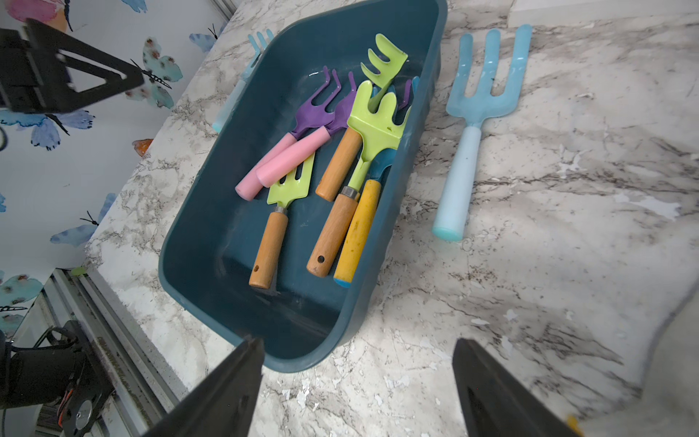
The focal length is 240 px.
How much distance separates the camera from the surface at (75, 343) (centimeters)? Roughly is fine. 38 centimeters.
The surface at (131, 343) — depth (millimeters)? 359 millimeters.
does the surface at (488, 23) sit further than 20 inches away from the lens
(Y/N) N.
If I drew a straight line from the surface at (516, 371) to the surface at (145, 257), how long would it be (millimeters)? 521 millimeters.
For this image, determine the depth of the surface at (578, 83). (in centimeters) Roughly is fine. 22 centimeters.
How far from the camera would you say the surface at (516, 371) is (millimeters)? 169 millimeters.
